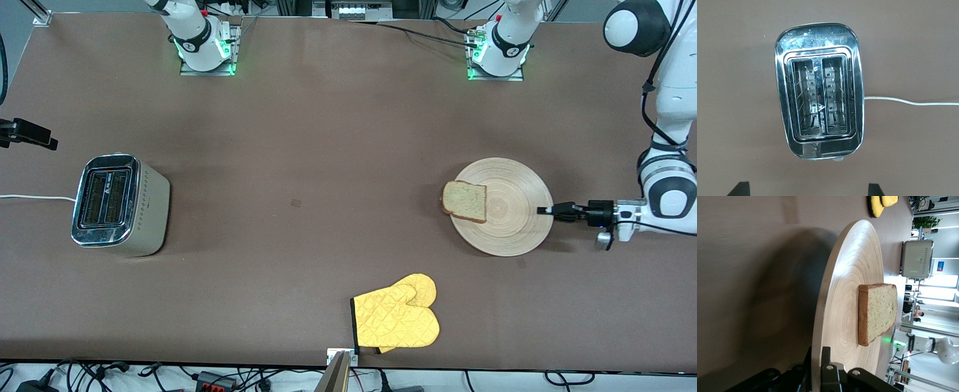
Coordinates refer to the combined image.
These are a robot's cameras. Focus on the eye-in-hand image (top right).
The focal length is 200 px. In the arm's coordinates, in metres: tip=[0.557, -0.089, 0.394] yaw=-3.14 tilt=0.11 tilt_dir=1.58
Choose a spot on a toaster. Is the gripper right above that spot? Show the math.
Toaster: at (820, 106)
Where the gripper would land: (817, 119)
Gap right in the image ≈ 0.007 m
Gap up in the image ≈ 0.025 m
Image right, in the arm's axes = (cos(yaw), sin(yaw)) = (cos(-3.14), sin(-3.14)) = (-1.000, -0.002)
Image up, in the arm's axes = (-sin(yaw), cos(yaw)) = (0.002, -1.000)
Move = gap right · image right + gap up · image up = 0.007 · (-1.000, -0.002) + 0.025 · (0.002, -1.000) = (-0.007, -0.025) m
Goal = tip + move = (0.557, -0.089) + (-0.007, -0.025) = (0.550, -0.114) m
Length of the move = √((-0.007)² + (-0.025)²) = 0.026 m
Lined up (within 0.02 m)? 0.026 ≥ 0.02, so no
